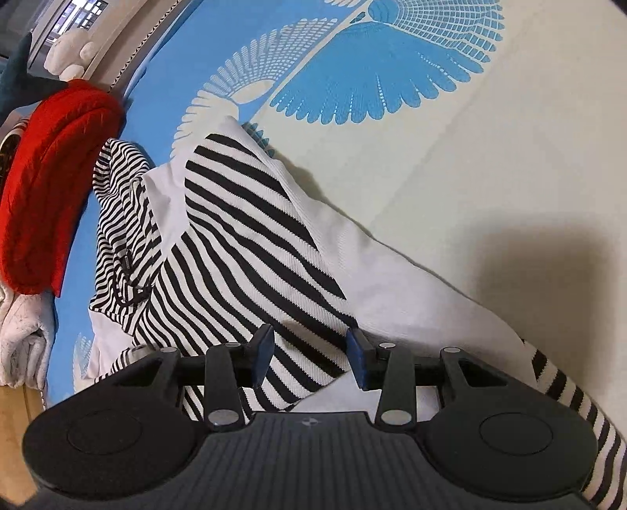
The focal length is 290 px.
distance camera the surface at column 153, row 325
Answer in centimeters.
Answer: 26.5 cm
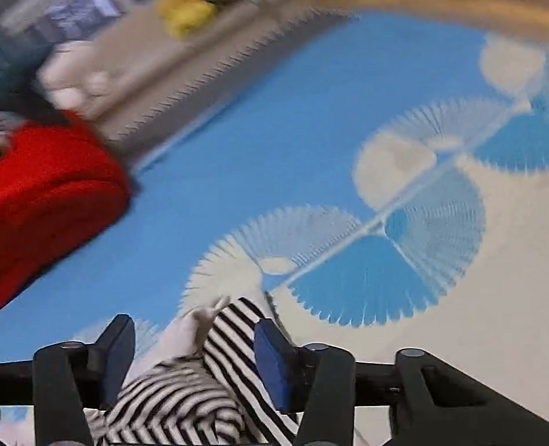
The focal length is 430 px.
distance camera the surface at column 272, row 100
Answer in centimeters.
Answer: 100.4 cm
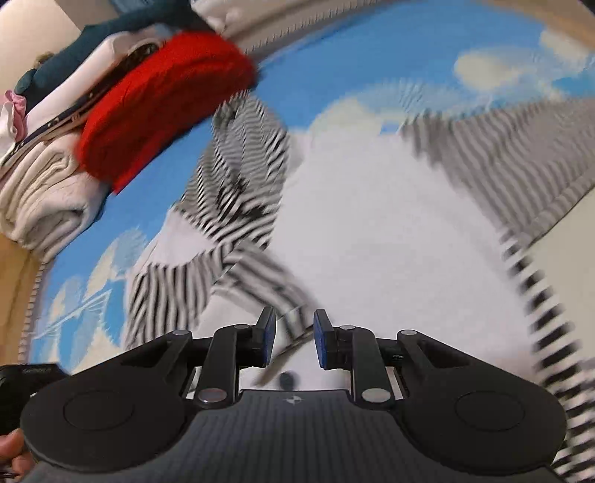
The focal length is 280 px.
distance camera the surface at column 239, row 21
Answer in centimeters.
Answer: 84.4 cm
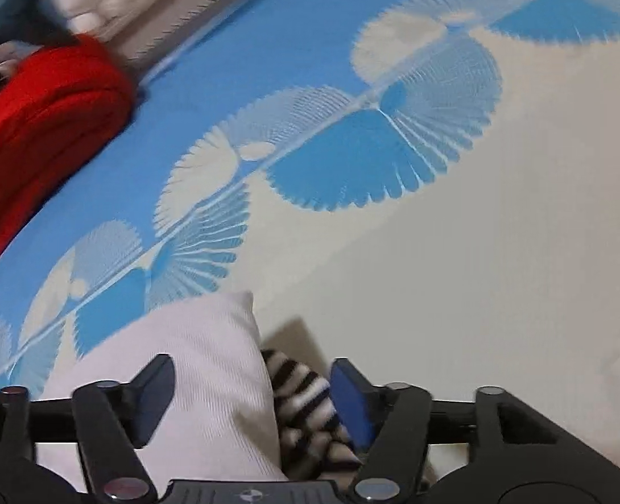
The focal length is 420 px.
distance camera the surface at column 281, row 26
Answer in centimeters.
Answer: 66.9 cm
